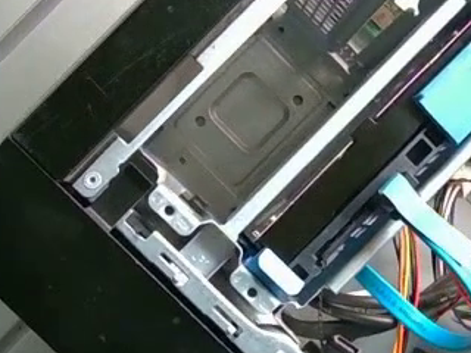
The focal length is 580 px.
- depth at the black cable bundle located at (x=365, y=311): 27.1 cm
